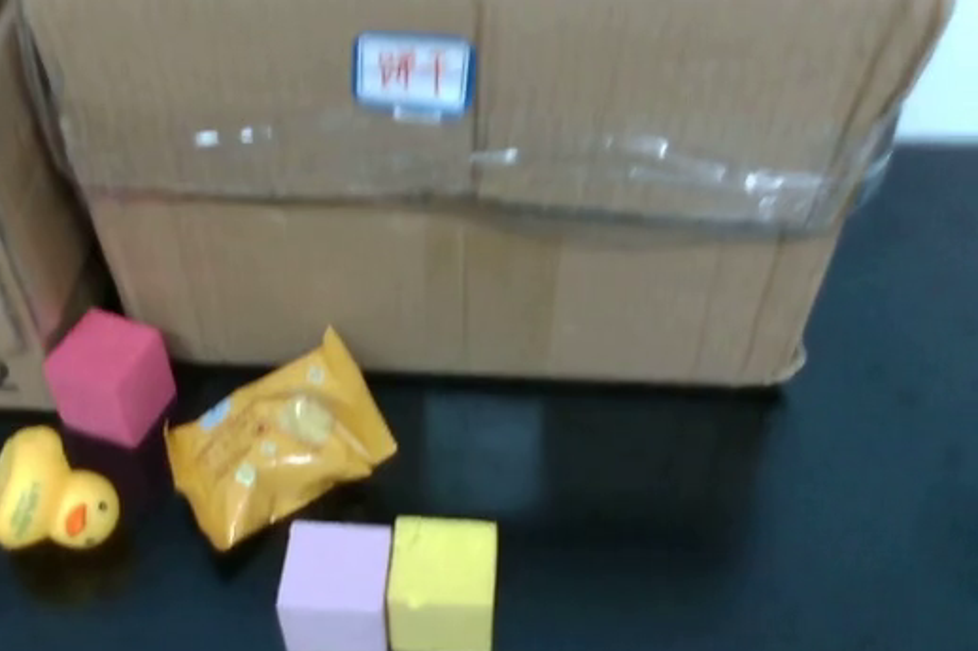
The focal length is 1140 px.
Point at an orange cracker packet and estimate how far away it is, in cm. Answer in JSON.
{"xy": [301, 433], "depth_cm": 43.9}
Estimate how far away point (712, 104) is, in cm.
36.7
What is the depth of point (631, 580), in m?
0.425
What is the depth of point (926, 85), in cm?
58.8
